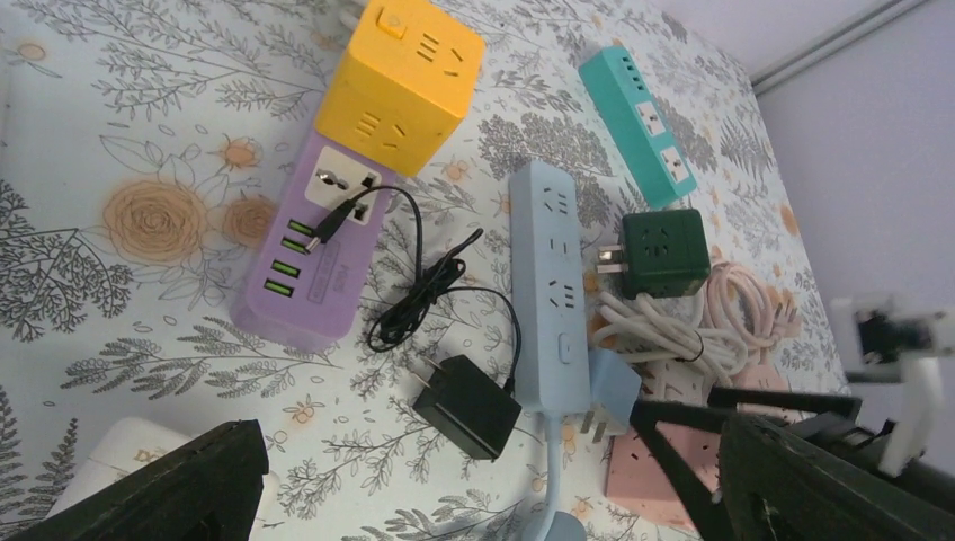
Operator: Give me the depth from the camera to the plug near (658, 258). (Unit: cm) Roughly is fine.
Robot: 36
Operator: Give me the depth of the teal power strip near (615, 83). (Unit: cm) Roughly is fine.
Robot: 45
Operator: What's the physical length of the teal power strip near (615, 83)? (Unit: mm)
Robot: 153
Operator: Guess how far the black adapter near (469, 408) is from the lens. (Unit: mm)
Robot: 257
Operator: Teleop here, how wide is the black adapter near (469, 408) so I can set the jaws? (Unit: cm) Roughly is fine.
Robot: 5
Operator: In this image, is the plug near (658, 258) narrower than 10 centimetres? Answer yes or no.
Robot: yes
